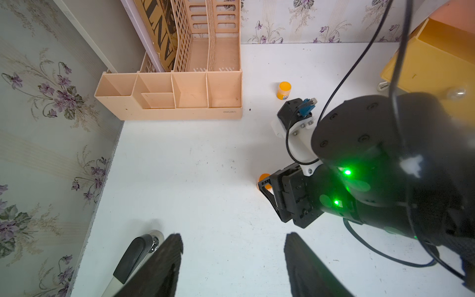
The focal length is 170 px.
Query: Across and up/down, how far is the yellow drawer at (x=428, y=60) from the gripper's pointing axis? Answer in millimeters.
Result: 344 mm right, then 82 mm up.
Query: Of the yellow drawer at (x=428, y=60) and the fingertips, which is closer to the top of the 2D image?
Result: The yellow drawer at (x=428, y=60).
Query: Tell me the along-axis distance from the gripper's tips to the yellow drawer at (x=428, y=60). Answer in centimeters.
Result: About 26.5 cm.
